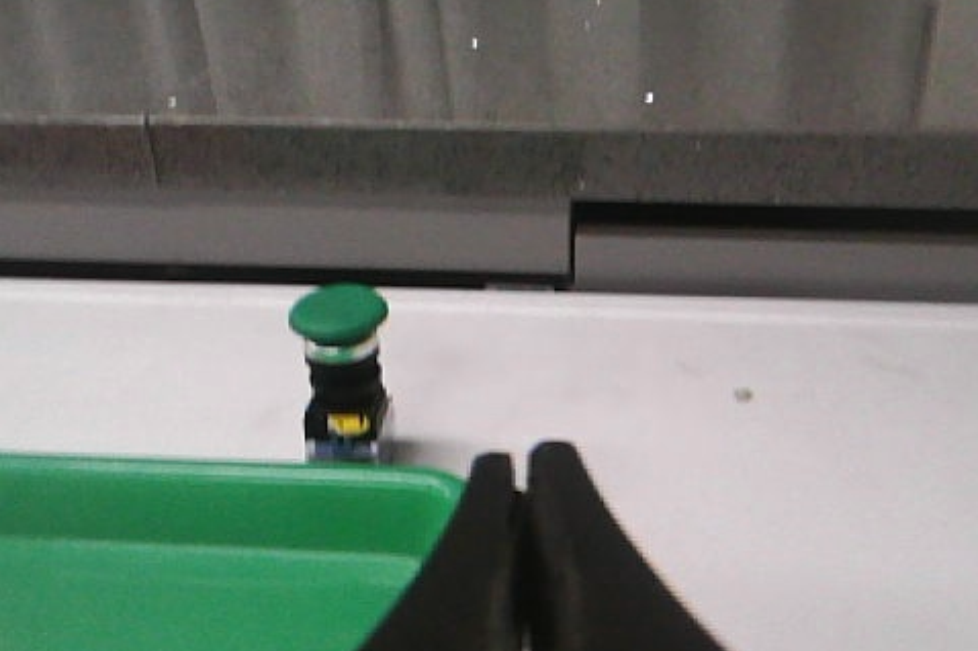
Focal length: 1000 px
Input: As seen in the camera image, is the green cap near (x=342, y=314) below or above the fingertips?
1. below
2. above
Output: 2
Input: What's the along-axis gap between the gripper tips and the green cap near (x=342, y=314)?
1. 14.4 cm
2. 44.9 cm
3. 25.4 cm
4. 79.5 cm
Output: 3
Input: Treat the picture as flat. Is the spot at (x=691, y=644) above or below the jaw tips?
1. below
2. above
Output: 1
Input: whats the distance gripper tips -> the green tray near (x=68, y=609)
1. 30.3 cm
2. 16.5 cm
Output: 1
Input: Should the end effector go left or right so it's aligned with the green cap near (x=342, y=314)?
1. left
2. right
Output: 1
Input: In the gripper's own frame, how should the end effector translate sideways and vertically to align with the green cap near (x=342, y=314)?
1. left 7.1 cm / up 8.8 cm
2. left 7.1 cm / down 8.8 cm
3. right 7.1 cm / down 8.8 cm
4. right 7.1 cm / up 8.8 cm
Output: 2
